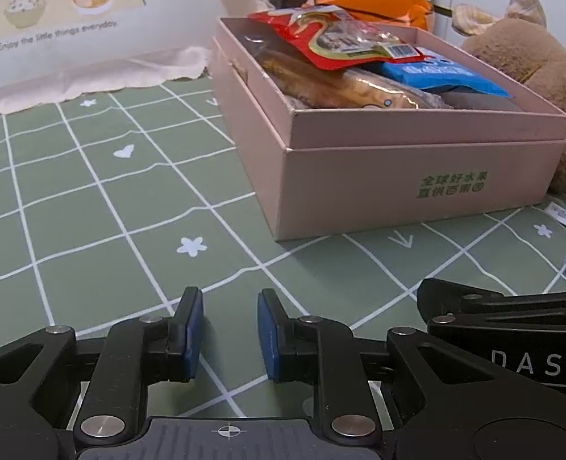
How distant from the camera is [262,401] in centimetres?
14.3

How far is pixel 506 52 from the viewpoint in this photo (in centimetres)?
31.7

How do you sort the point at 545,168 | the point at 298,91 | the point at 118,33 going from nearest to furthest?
the point at 545,168 → the point at 298,91 → the point at 118,33

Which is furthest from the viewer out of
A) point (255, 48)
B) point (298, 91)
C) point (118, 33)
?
point (118, 33)

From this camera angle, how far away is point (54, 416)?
7.0 cm

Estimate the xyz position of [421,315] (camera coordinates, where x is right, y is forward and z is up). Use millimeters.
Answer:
(62, 180, -38)

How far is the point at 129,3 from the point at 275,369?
389 millimetres

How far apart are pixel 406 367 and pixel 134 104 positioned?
30.9cm

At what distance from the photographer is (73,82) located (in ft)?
1.102

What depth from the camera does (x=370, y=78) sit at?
252 mm

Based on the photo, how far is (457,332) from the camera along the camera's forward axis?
117 mm

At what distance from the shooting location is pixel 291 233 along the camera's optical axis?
0.209m

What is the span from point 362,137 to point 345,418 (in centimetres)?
14.1

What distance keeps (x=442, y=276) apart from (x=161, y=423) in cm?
17.0

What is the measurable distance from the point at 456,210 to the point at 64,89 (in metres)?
0.331

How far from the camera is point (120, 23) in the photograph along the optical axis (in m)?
0.353

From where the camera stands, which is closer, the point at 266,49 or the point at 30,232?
the point at 30,232

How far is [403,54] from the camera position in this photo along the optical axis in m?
0.283

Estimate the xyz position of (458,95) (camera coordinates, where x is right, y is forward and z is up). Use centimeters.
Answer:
(11.3, 24.4, 8.2)

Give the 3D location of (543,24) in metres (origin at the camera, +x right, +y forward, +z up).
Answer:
(0.283, 0.348, 0.205)

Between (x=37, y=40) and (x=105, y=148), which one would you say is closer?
(x=105, y=148)

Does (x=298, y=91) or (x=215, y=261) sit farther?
(x=298, y=91)

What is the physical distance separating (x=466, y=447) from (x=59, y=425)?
7.6 centimetres
